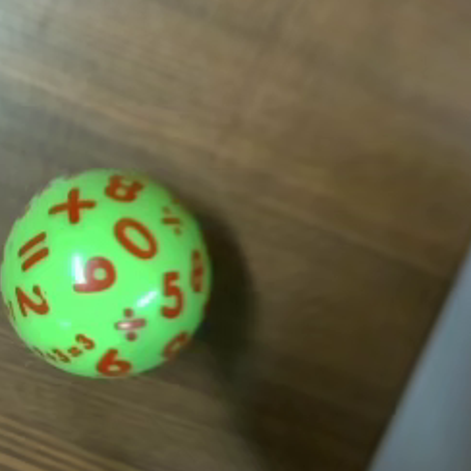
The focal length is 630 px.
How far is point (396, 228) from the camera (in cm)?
24.2
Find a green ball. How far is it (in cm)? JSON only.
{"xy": [105, 267], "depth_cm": 17.3}
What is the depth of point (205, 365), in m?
0.247
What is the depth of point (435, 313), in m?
0.248
